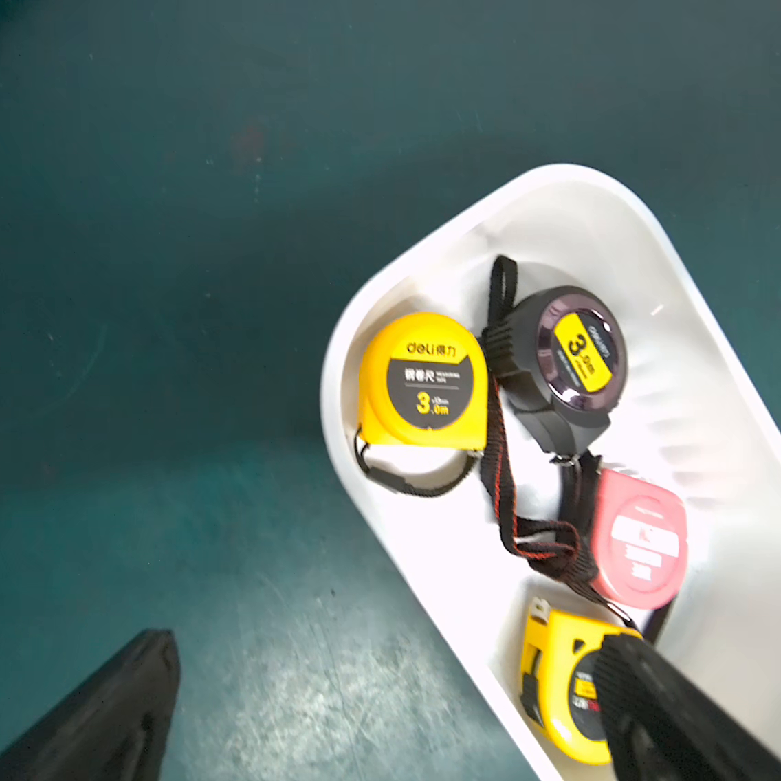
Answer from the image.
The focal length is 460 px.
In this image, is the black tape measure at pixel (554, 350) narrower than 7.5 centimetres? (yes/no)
Yes.
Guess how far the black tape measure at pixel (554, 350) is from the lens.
Approximately 19.7 centimetres.
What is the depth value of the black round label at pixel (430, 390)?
Approximately 18.8 centimetres.
